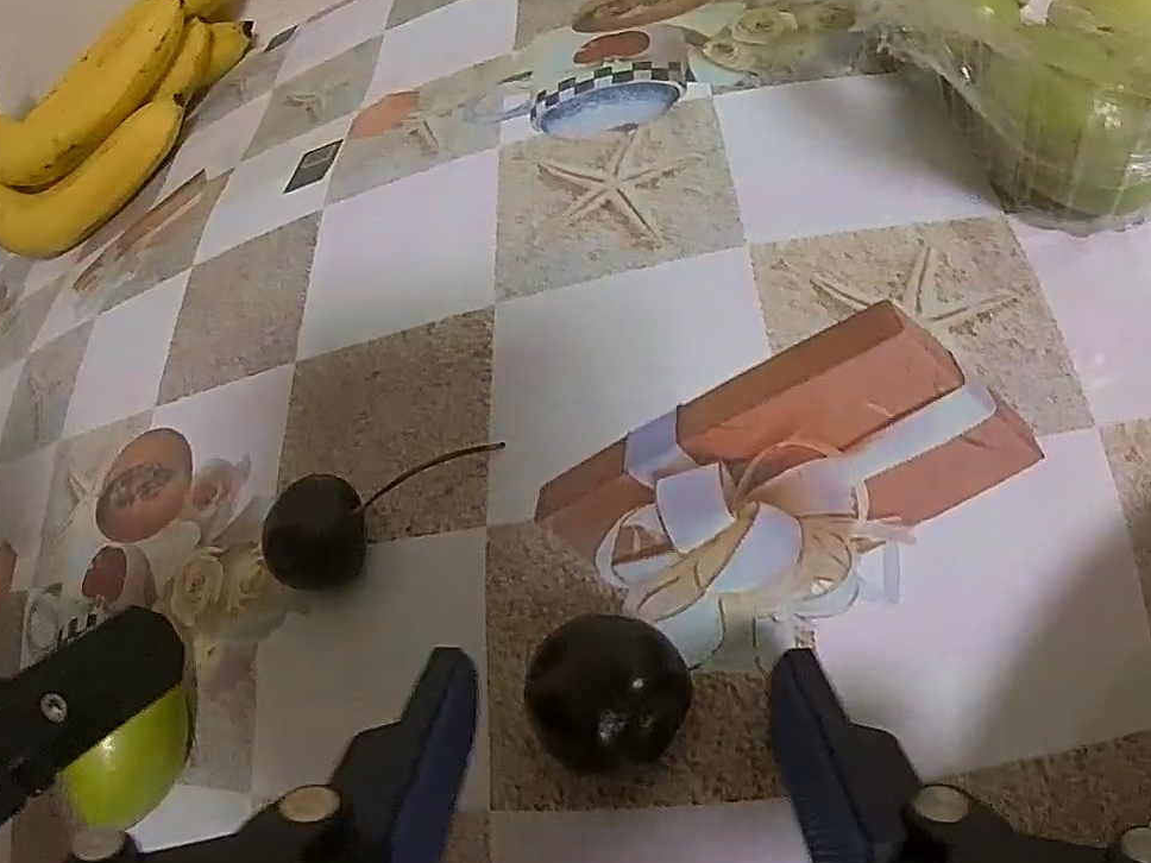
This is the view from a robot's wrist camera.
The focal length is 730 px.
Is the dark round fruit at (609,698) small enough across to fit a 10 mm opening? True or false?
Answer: False
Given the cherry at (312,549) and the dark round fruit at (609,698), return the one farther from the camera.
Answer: The cherry
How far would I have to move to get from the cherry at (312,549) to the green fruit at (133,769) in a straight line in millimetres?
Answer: About 74 mm
